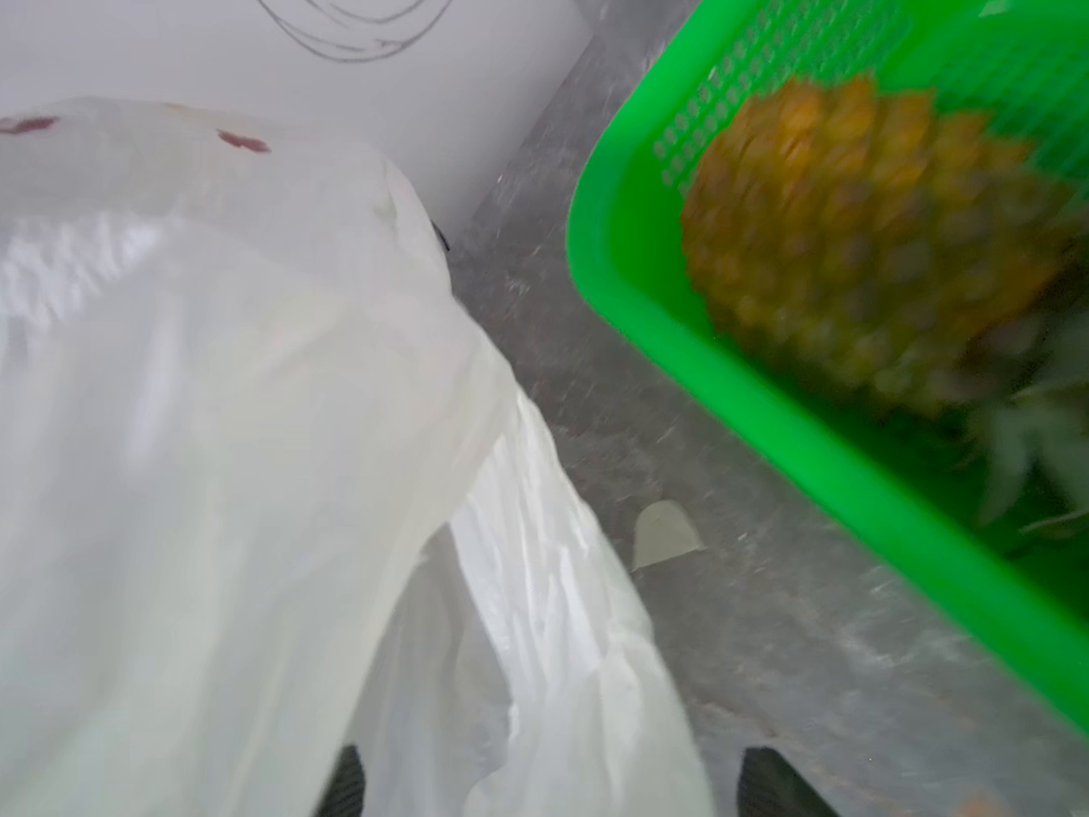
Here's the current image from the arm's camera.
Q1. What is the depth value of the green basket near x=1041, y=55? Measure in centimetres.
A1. The green basket near x=1041, y=55 sits 23.8 cm from the camera.

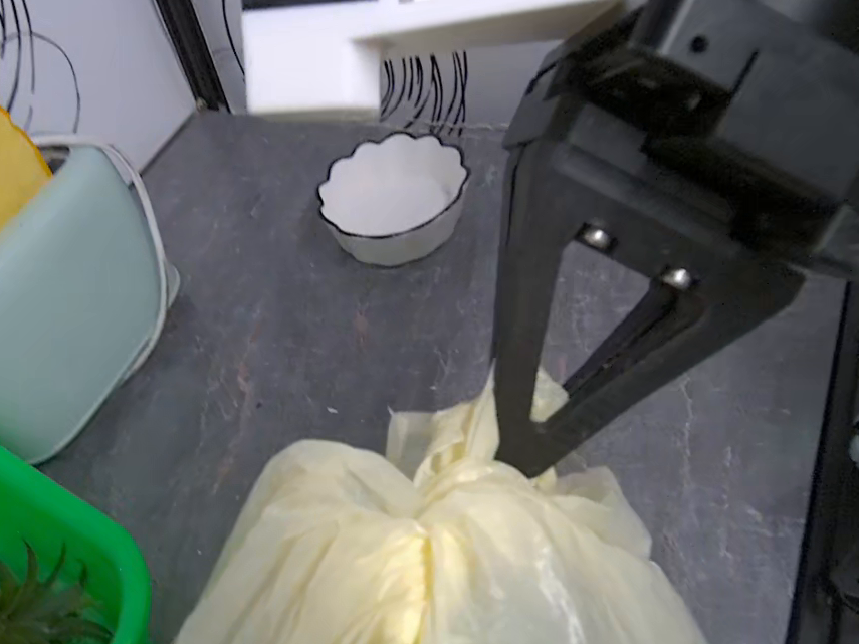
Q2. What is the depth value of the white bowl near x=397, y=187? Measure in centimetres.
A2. The white bowl near x=397, y=187 sits 64.5 cm from the camera.

